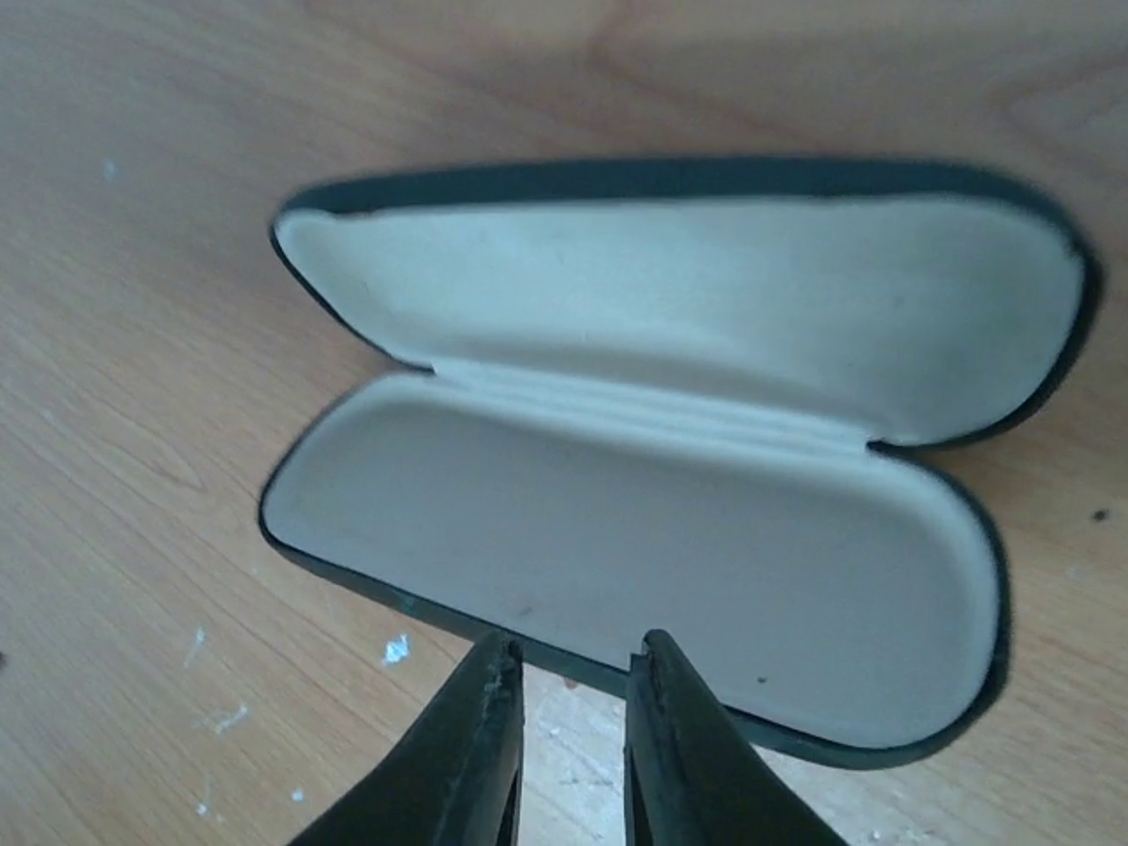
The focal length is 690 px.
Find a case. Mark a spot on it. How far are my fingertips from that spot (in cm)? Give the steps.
Where the fingertips would meet: at (574, 654), depth ~ 9.6 cm
Case: at (688, 365), depth ~ 15.1 cm
Ahead = object depth - fingertip depth = 15.1 - 9.6 = 5.5 cm
Right of the fingertips ~ 2.6 cm
Down from the fingertips ~ -4.4 cm
Straight-line distance = sqrt(ahead**2 + right**2 + down**2) = sqrt(5.5**2 + 2.6**2 + (-4.4)**2) = 7.5 cm
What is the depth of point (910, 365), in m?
0.123
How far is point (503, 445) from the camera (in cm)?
16.9
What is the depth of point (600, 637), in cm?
12.4
